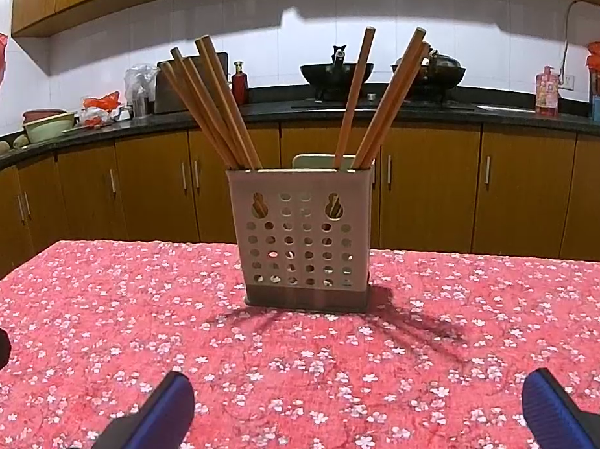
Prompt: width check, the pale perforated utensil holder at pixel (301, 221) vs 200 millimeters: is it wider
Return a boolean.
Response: false

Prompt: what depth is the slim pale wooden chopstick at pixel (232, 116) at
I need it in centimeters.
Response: about 32.2 centimeters

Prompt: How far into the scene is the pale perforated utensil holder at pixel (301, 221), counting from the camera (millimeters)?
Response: about 365 millimeters

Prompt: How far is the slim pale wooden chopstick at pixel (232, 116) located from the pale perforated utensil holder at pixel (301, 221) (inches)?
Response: about 4.6 inches

